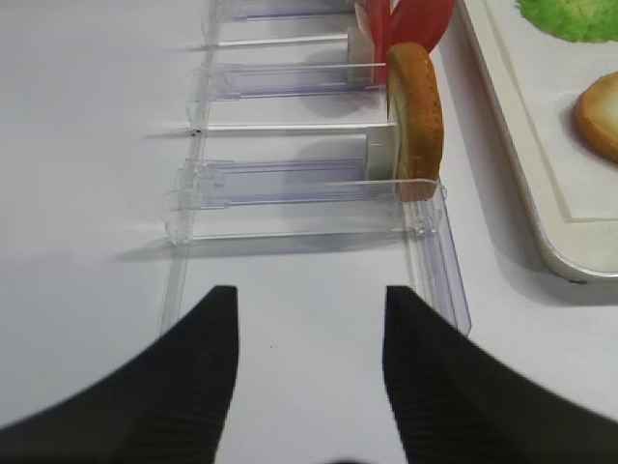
- Need depth of pixel (x=334, y=253) from the camera. Answer in centimetres.
- Roughly 31.6cm.
- Identify whichever of the upright bun and pixel (x=206, y=413) lies farther from the camera.
- The upright bun.
- Compute the depth of pixel (x=411, y=261) in camera coordinates. Answer in centimetres.
- Roughly 31.1cm.
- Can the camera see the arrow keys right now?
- Nope.
